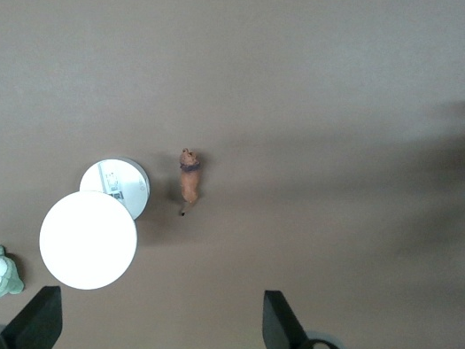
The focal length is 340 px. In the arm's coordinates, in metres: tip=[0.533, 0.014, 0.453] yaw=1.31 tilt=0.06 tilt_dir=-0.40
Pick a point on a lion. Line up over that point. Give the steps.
Lion: at (189, 181)
Going straight down, the gripper lands at: (180, 178)
Error right in the picture ≈ 0.015 m
Error up in the picture ≈ 0.003 m
Picture right, in the arm's axes = (cos(yaw), sin(yaw)) = (cos(1.31), sin(1.31)) = (0.258, 0.966)
Picture up, in the arm's axes = (-sin(yaw), cos(yaw)) = (-0.966, 0.258)
Move = error right · picture right + error up · picture up = 0.015 · (0.258, 0.966) + 0.003 · (-0.966, 0.258) = (0.001, 0.015) m
Goal = tip + move = (0.533, 0.014) + (0.001, 0.015) = (0.534, 0.029) m
Length of the move = √(0.001² + 0.015²) = 0.015 m
Already lined up (within 0.02 m)? 0.015 < 0.02, so yes
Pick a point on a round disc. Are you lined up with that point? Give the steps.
Round disc: at (89, 239)
Going straight down, the gripper lands at: (180, 178)
Error right in the picture ≈ -0.107 m
Error up in the picture ≈ -0.043 m
Picture right, in the arm's axes = (cos(yaw), sin(yaw)) = (cos(1.31), sin(1.31)) = (0.258, 0.966)
Picture up, in the arm's axes = (-sin(yaw), cos(yaw)) = (-0.966, 0.258)
Move = error right · picture right + error up · picture up = -0.107 · (0.258, 0.966) + (-0.043) · (-0.966, 0.258) = (0.014, -0.114) m
Goal = tip + move = (0.533, 0.014) + (0.014, -0.114) = (0.547, -0.100) m
Length of the move = √(0.014² + (-0.114)²) = 0.115 m
Lined up (within 0.02 m)? 0.115 ≥ 0.02, so no
